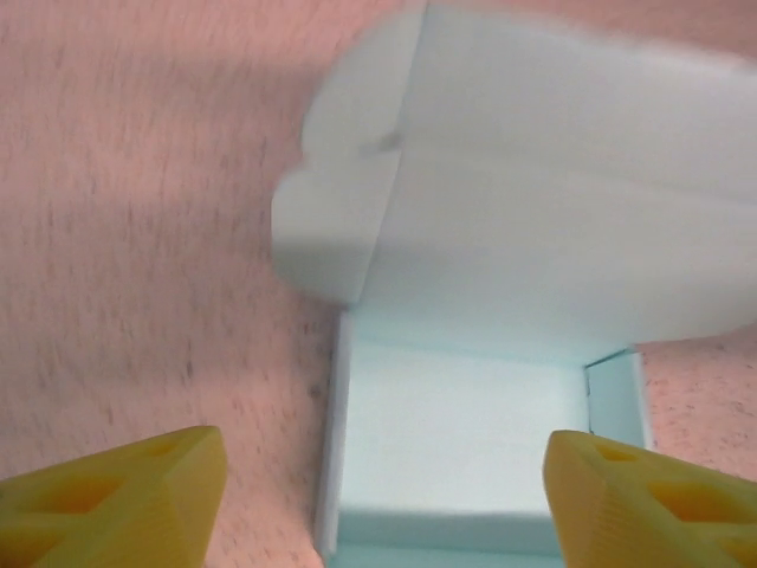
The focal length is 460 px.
From fingertips to the paper box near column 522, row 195, what's the distance (mm)? roughly 89 millimetres
